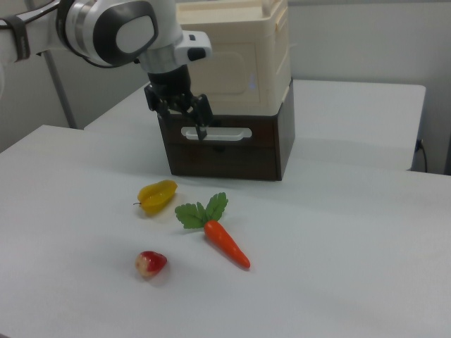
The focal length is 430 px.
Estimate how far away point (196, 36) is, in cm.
76.9
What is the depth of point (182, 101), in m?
0.819
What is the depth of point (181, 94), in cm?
80.9
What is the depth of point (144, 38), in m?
0.661
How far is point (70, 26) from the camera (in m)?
0.654
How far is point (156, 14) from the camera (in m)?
0.680
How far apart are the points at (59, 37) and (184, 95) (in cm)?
23.5
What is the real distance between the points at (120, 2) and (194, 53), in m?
0.162
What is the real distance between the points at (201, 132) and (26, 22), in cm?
36.3
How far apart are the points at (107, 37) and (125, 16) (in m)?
0.042
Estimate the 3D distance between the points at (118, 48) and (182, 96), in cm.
19.3
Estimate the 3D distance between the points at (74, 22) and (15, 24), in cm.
8.3
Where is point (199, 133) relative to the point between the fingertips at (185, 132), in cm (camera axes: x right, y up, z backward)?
3.2, -0.6, 4.2
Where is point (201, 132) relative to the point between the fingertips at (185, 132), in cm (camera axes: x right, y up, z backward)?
3.7, -0.5, 4.3
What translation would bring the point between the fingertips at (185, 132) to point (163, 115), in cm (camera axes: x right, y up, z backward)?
-4.7, 3.5, 0.7
